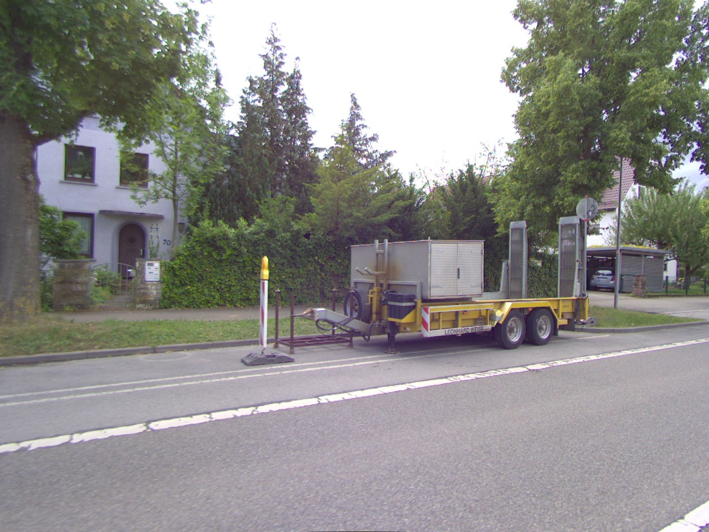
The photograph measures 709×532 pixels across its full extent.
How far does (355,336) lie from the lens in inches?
374

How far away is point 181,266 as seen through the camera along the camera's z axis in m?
12.2

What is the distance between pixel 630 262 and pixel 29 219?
2967 centimetres

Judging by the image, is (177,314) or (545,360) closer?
(545,360)

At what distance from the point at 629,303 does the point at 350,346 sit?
16.2m

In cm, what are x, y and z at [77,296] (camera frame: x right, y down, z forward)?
(-689, 73, 1095)

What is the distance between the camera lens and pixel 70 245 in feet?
40.1

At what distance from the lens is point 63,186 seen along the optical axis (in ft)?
56.4

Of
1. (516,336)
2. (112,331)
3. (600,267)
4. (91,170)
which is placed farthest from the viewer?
(600,267)

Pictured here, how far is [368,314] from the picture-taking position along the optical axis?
8.88m

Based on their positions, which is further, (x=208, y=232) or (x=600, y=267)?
(x=600, y=267)

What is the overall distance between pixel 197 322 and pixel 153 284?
3.15 meters

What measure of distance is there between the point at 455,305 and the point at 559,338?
3.43 m

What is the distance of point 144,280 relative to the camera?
11692mm

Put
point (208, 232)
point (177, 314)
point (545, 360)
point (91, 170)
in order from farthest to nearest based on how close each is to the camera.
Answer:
1. point (91, 170)
2. point (208, 232)
3. point (177, 314)
4. point (545, 360)

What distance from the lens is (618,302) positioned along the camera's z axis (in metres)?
18.8

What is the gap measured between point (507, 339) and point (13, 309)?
9.00 metres

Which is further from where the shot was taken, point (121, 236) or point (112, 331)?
point (121, 236)

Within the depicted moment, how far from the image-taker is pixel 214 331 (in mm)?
8841

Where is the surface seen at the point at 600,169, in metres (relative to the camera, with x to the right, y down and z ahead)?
(8.21, -3.10, 14.48)

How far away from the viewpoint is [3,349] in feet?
22.4

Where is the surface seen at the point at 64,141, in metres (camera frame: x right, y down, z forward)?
(-5.75, -2.37, 8.76)

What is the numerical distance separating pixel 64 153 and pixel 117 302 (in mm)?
8805
